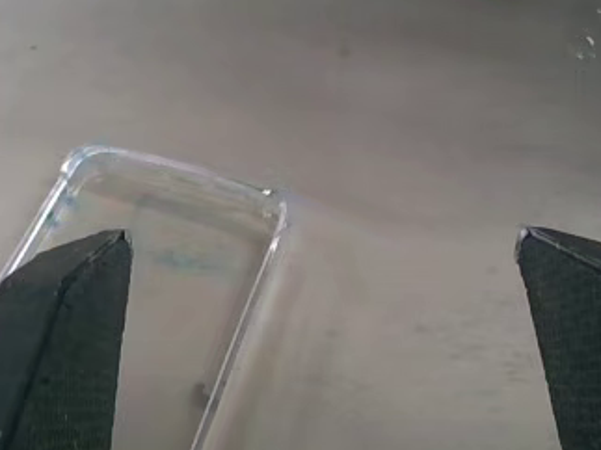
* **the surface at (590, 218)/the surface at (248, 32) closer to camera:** the surface at (590, 218)
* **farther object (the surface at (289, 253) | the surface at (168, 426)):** the surface at (289, 253)
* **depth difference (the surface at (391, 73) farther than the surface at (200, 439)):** 3 inches
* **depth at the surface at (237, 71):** 8 inches
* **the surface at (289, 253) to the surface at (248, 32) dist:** 3 inches
